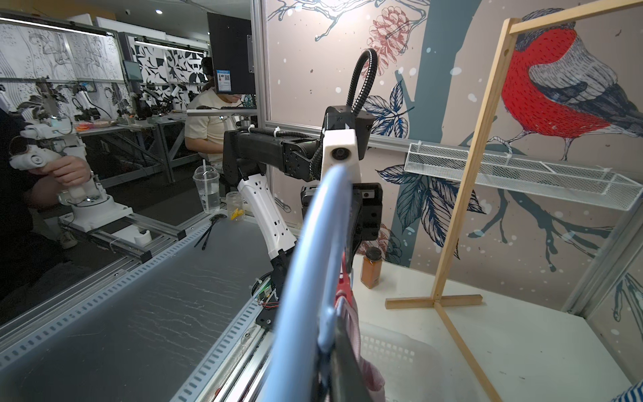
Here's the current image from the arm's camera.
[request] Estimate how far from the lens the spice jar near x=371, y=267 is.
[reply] Close to 24.8 in.
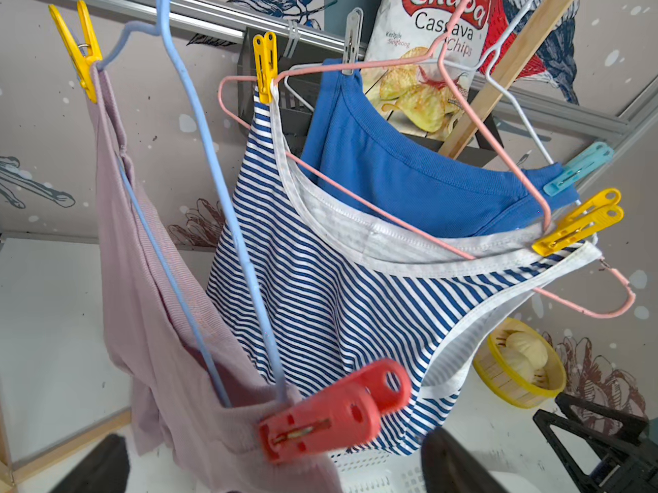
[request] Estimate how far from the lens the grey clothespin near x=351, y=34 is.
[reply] Close to 14.4 in.
